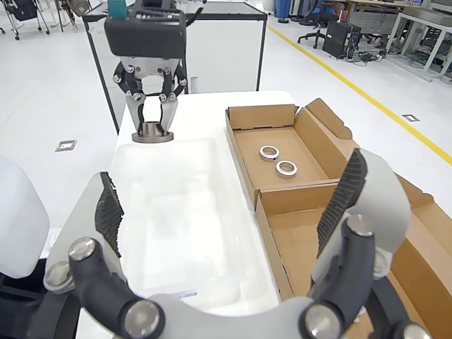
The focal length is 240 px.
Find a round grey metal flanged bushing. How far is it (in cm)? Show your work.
Position in the image: (152, 136)
Opposite edges: (137, 132), (171, 132)
Size in pixels = 171 - 137 = 34 px
Actual size ≈ 4.4 cm
Depth = focal length * actual size / size in pixels = 240 * 4.4 / 34 = 31.1 cm
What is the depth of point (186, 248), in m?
0.42
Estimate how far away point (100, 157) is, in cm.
155.5
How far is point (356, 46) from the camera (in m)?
3.54
